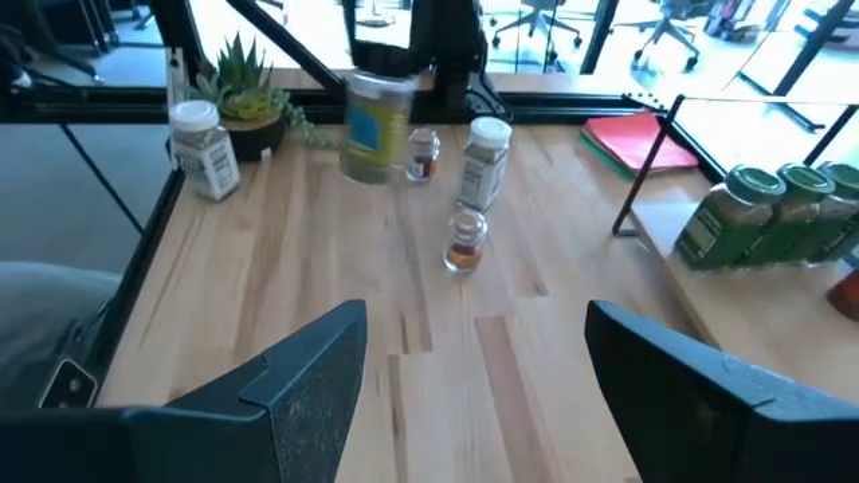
[request] Packing a shelf left to right in the order shown in the photo, does the white-lidded jar at (x=487, y=148) go in before or after the green-lidded spice jar at (x=732, y=215)? Format: JSON
[reply] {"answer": "before"}
[request] Sliding the camera sideways to get the green-lidded spice jar at (x=732, y=215) out of the shot quickest, which way should it move, left or right? Format: JSON
[reply] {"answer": "left"}
